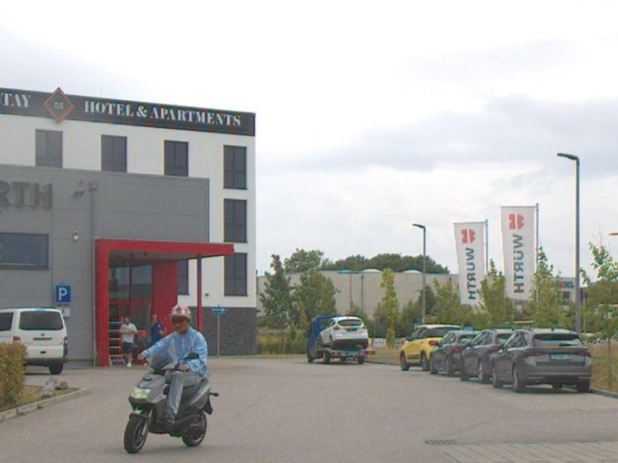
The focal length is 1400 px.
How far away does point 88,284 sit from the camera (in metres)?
49.9

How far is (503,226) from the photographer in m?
60.9

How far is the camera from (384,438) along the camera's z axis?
61.8ft

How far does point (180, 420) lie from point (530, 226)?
45.5 metres

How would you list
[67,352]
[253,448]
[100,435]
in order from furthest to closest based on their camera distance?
[67,352] → [100,435] → [253,448]

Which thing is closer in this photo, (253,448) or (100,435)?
(253,448)

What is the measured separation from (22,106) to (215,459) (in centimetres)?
6694

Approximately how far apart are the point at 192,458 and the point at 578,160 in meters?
24.1

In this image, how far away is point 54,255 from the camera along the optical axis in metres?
49.3

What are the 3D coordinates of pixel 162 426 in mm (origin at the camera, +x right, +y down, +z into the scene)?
(-1799, 2261, 16917)

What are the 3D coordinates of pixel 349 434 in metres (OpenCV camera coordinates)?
(0.57, 2.73, 19.60)

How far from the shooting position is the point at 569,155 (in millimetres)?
37869

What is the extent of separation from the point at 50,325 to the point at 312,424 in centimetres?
2329

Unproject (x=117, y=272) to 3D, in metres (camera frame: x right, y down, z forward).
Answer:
(-8.10, 1.67, 58.98)

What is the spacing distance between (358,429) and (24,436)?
4933 mm

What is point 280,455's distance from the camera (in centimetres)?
1633

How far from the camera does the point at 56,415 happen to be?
23.4m

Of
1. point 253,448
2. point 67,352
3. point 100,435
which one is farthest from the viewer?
point 67,352

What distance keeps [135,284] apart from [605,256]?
60.1 feet

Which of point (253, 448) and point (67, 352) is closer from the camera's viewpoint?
point (253, 448)

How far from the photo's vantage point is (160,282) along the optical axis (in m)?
55.8

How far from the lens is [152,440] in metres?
16.7
